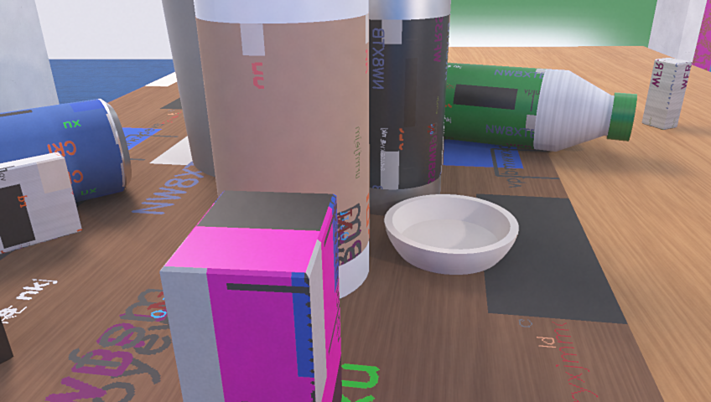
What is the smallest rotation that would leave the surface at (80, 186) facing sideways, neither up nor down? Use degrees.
~25 deg
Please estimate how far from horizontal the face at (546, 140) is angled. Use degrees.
~58 deg
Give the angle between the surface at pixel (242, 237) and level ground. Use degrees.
~0 deg
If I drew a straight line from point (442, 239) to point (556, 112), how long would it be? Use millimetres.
~142 mm
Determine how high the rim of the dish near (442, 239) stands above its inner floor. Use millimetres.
~10 mm
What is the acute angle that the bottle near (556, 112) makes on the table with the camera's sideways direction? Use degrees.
~23 deg
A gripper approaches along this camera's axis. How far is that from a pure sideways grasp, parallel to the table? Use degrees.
~24 deg
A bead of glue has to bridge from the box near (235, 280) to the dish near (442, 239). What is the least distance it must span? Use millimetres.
~76 mm
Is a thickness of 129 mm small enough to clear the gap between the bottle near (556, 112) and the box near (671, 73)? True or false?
false
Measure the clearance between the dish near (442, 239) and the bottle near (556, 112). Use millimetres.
~105 mm
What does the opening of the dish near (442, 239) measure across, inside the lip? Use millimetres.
~53 mm
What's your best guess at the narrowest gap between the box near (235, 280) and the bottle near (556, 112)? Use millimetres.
~239 mm
